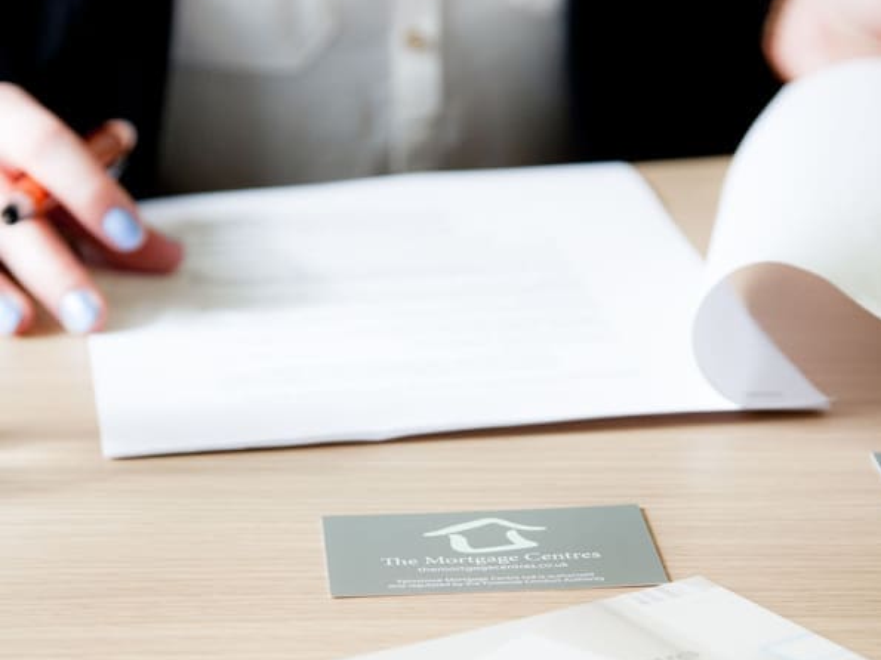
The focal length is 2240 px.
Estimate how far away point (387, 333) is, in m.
0.694
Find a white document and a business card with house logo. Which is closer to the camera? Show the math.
White document: pixel (416, 312), depth ≈ 71.0 cm
Business card with house logo: pixel (489, 551), depth ≈ 57.2 cm
Depths: 57.2 < 71.0
Closer: business card with house logo
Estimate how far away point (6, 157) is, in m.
0.755
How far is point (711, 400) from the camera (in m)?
0.646
